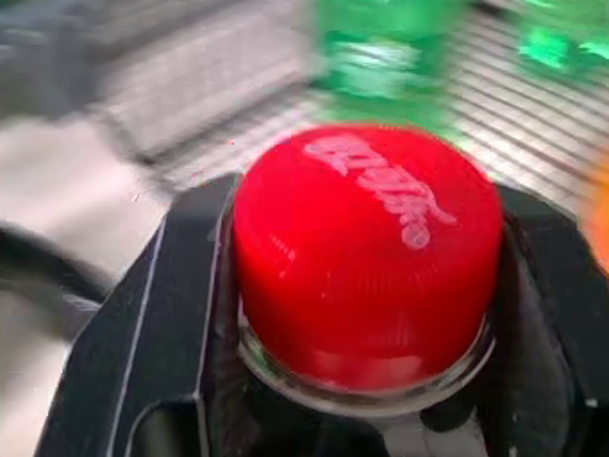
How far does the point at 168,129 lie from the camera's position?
0.398 m

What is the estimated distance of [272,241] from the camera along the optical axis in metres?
0.073

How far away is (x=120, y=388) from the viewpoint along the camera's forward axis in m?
0.061

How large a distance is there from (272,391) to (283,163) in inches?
1.00

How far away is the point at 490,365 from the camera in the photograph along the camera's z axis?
7.9 centimetres

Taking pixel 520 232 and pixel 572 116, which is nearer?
pixel 520 232

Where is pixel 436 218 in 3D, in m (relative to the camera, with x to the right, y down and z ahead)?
(0.014, -0.001, 0.074)

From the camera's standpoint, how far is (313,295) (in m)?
0.070

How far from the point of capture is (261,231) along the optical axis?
74 mm

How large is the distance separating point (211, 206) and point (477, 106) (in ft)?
1.151

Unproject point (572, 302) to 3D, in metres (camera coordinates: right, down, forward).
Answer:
(0.025, 0.007, 0.067)

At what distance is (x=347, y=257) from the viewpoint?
0.231 feet

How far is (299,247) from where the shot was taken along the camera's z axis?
0.072m

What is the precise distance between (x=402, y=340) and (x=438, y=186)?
0.057ft

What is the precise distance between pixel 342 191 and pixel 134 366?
0.028 m

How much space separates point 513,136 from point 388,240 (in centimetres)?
33.1

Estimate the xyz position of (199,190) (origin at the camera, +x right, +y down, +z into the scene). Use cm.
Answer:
(-1.2, -0.4, 8.0)

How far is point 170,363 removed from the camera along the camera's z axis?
0.203 ft

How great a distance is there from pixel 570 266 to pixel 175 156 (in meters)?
0.328
